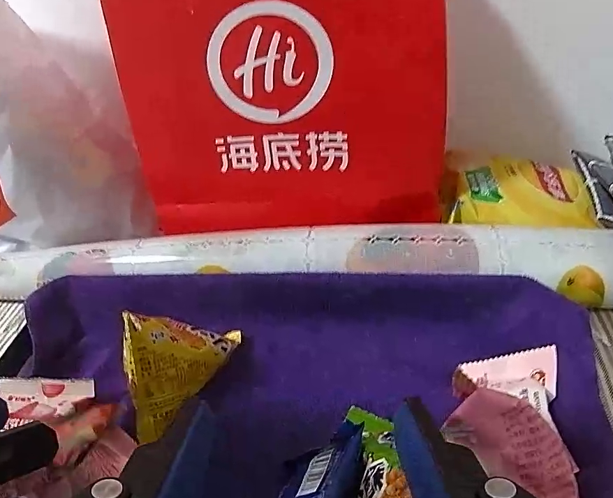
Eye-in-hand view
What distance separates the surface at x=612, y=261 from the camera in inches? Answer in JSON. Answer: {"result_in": 9.5}
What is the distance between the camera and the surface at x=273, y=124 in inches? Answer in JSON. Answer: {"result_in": 11.1}
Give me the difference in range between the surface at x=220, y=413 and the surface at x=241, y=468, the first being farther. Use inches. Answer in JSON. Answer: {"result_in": 1.1}
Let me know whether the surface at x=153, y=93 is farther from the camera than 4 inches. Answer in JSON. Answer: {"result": true}
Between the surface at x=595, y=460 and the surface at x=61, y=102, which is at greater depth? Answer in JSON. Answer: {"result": "surface at x=61, y=102"}
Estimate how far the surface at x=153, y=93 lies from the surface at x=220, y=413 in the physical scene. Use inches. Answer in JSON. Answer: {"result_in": 8.7}
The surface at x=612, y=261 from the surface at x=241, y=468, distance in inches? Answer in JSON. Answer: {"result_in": 10.6}
